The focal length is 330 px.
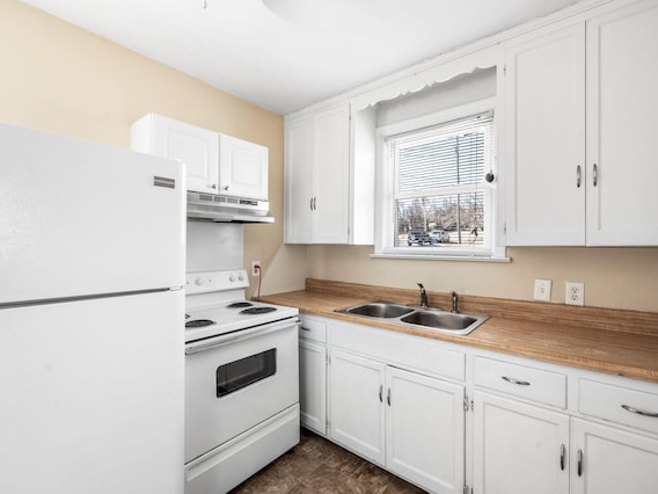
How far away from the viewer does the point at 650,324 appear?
1.57m

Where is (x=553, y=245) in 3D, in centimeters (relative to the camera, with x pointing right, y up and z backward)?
(112, 1, -160)

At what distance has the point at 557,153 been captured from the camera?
1584 mm

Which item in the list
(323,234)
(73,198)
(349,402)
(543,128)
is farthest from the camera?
(323,234)

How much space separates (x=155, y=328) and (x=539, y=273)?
2.02m

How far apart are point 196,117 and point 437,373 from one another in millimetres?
2278

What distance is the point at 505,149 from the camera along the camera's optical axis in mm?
1740

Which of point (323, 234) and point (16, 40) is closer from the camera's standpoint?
point (16, 40)

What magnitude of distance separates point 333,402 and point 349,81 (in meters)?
2.22

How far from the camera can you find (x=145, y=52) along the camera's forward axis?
6.79 feet

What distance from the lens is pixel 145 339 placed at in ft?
3.81

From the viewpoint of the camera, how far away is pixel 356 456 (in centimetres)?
208

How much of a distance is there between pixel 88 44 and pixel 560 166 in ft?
8.58

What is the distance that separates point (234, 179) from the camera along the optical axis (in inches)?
87.8

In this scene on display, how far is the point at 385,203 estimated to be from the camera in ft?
8.77

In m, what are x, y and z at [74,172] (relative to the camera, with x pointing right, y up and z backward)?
(-0.77, 0.23, -1.02)

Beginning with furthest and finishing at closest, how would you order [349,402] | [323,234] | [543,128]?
[323,234], [349,402], [543,128]

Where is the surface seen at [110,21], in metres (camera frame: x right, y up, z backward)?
(-1.17, 1.21, -1.79)

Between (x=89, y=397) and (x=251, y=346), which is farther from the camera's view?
(x=251, y=346)

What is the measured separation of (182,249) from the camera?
4.22 feet

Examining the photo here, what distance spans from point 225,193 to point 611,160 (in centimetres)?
210

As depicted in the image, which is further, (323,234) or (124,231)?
(323,234)

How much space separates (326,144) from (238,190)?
83 centimetres
